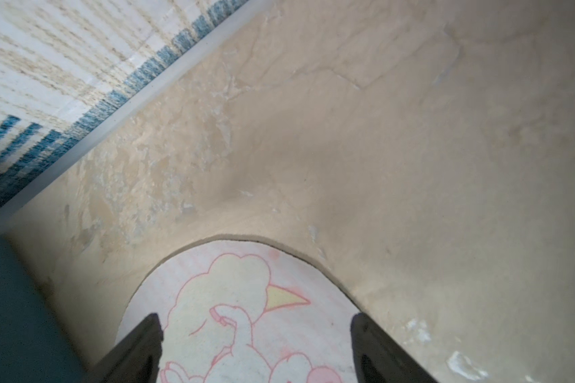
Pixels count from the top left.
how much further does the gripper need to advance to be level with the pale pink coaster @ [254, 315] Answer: 0.032 m.
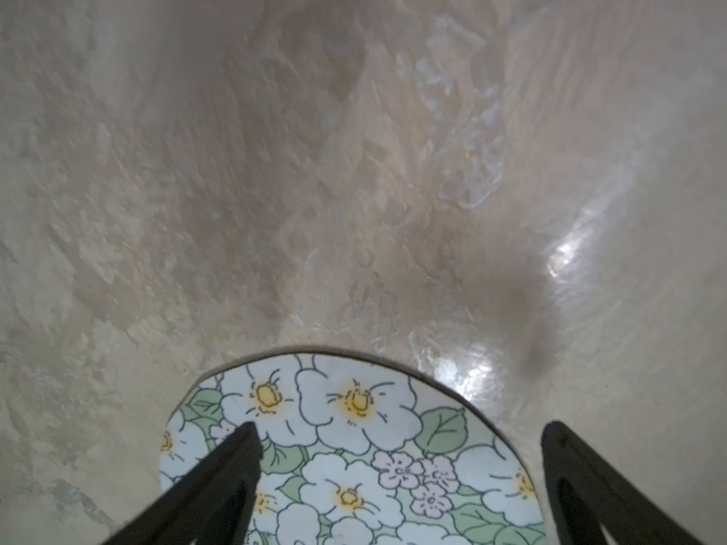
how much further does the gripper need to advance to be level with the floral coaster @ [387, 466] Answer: 0.023 m.
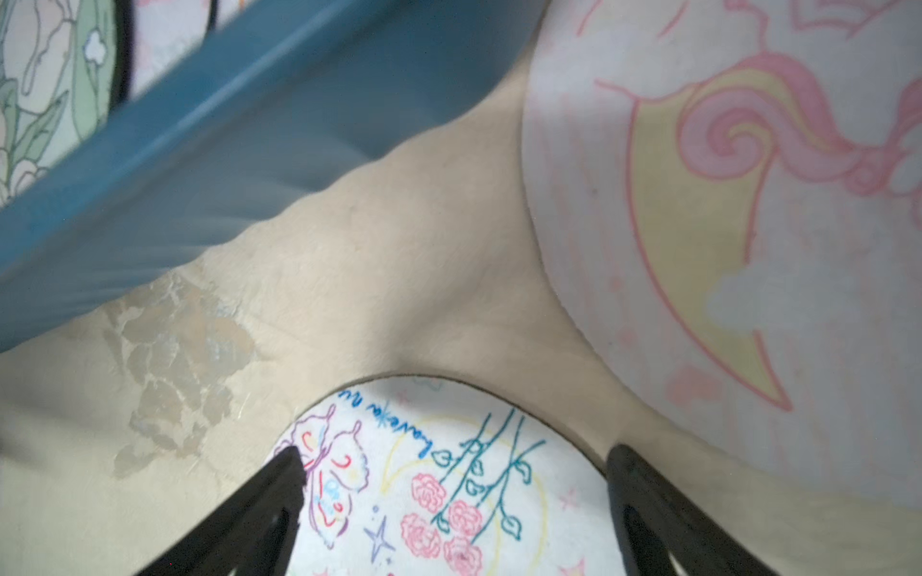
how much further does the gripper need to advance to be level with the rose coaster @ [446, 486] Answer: 0.009 m.
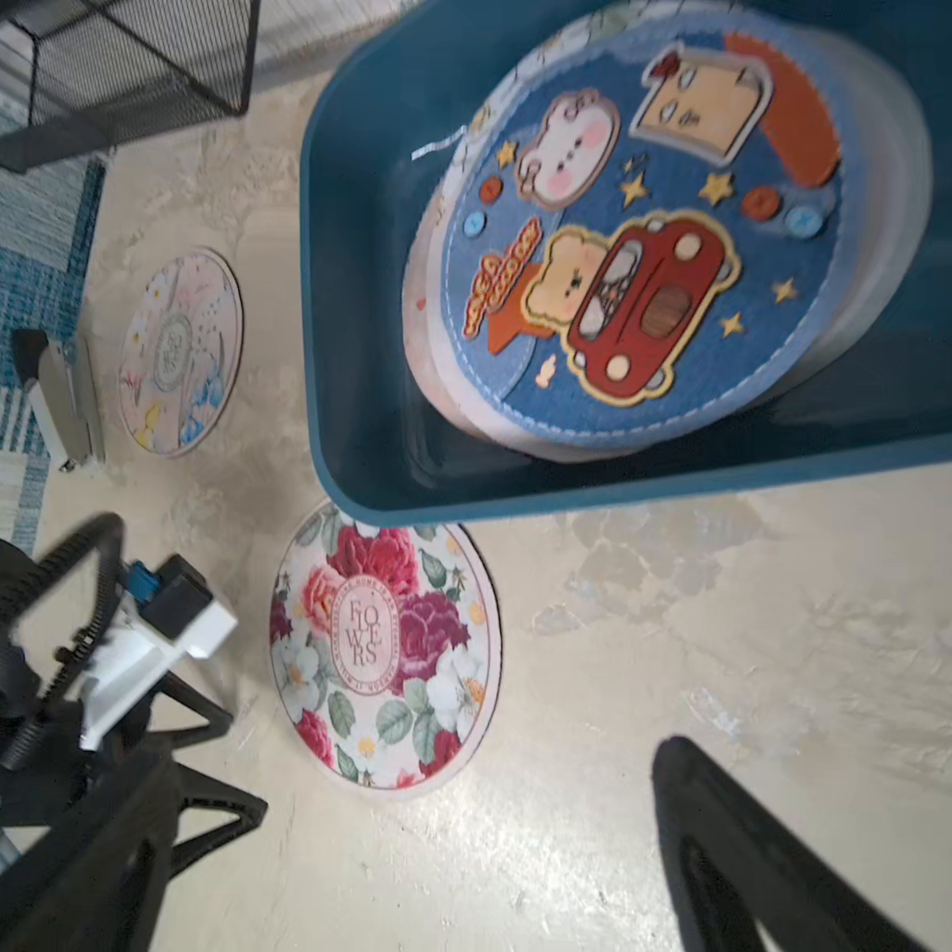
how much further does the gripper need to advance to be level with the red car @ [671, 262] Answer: 0.181 m.
